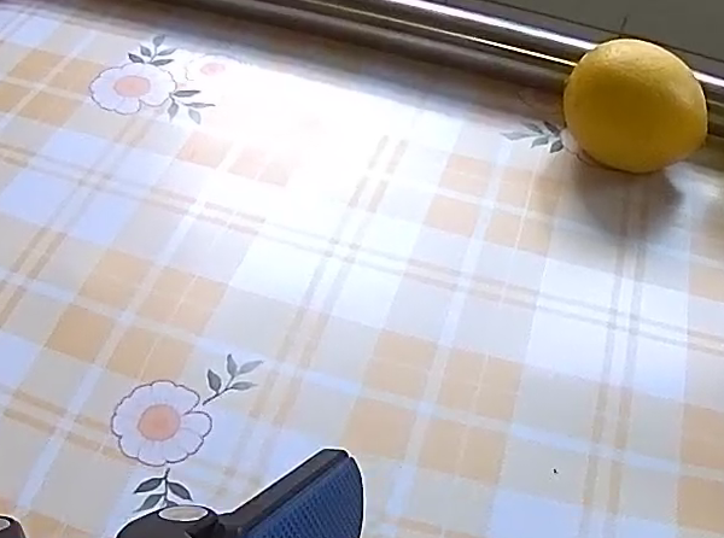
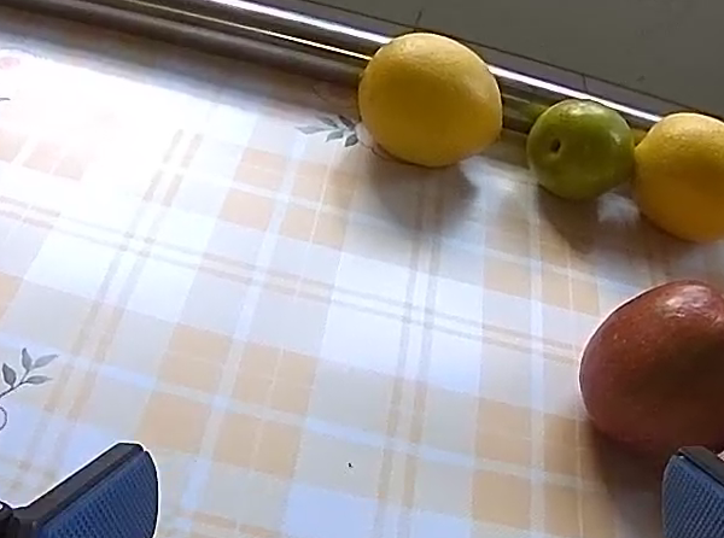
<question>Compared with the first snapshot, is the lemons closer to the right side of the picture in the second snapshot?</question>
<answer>No</answer>
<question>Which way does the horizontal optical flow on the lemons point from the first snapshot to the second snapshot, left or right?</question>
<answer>Left</answer>
